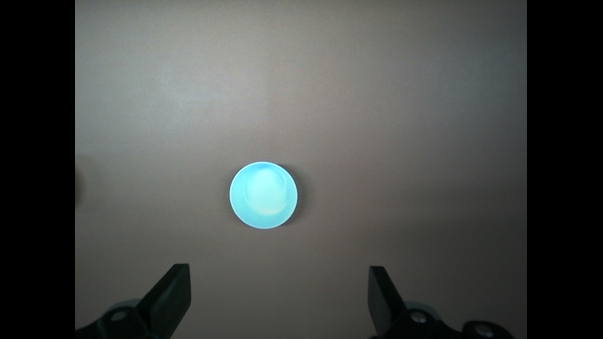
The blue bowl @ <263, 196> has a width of twelve centimetres.
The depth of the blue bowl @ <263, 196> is fifty-eight centimetres.
